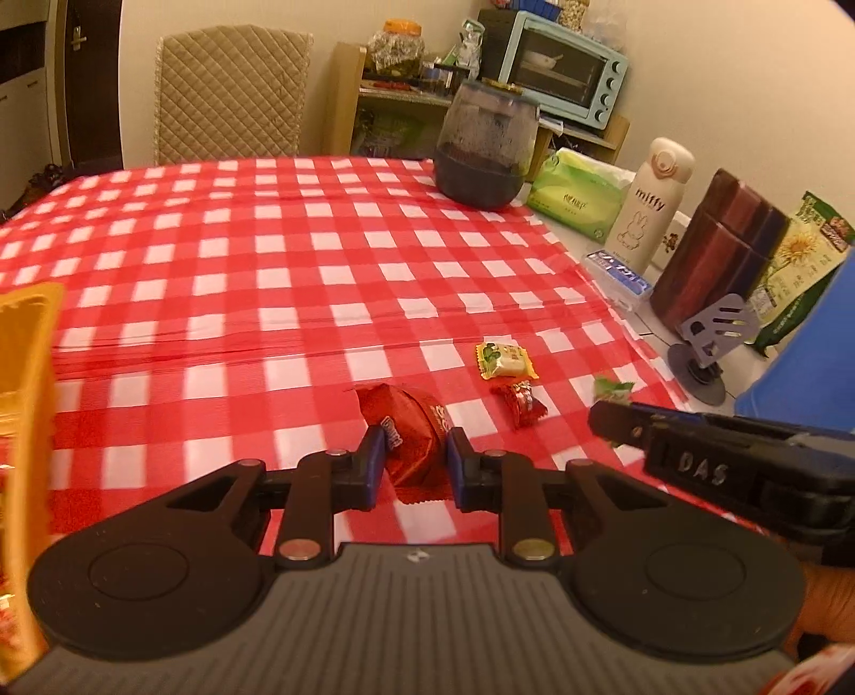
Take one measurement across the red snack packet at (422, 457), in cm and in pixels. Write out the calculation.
Real size: about 4.8 cm
Opposite edges: (392, 384), (441, 500)
Apparent size = sqrt((441 - 392)^2 + (500 - 384)^2) = 126 px
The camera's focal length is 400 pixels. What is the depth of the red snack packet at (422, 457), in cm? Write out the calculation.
Depth = focal length * real size / apparent size = 400 * 4.8 / 126 = 15.2 cm
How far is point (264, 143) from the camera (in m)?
0.98
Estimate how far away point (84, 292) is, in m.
0.26
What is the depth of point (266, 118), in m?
0.93
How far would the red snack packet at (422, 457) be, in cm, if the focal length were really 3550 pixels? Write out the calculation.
Depth = focal length * real size / apparent size = 3550 * 4.8 / 126 = 135.2 cm
